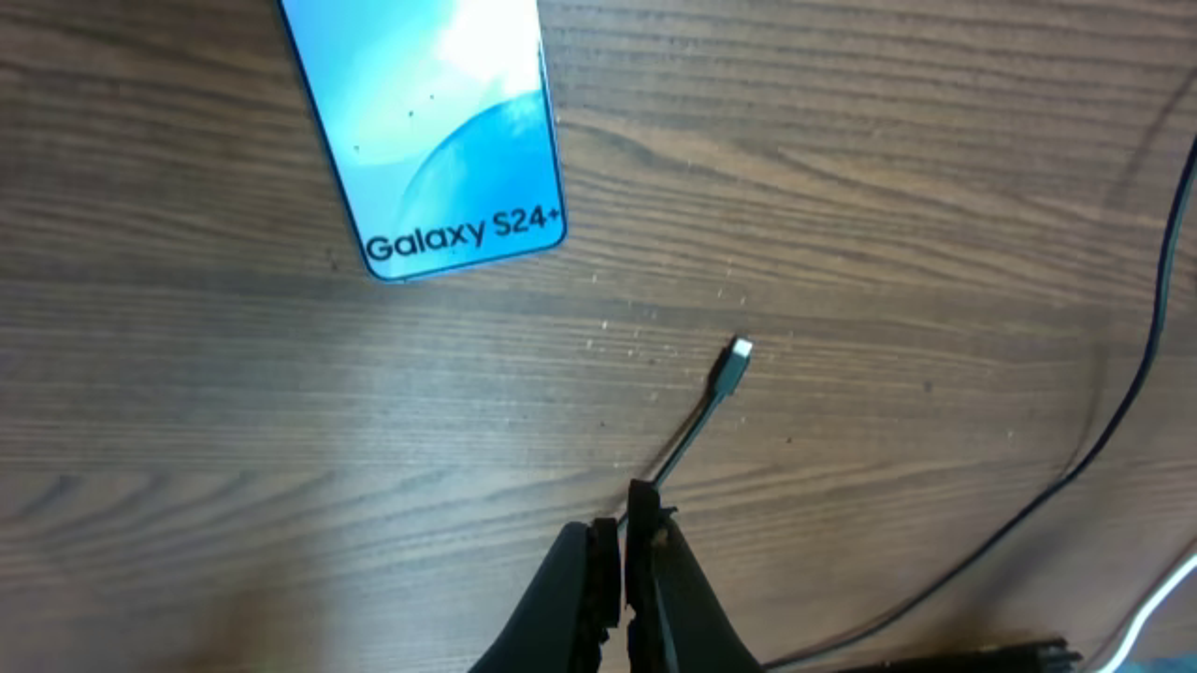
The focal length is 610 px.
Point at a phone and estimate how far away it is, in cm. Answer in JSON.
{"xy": [421, 68], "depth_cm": 19.0}
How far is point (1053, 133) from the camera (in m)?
0.275
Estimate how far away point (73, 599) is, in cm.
26.3
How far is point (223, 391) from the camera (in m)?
0.234
